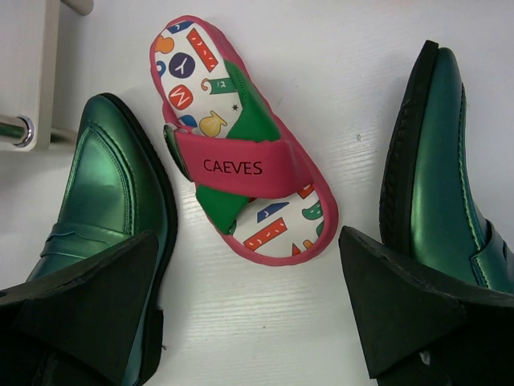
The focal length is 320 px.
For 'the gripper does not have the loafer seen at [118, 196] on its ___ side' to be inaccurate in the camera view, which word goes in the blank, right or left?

left

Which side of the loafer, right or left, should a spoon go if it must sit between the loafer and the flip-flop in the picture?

right

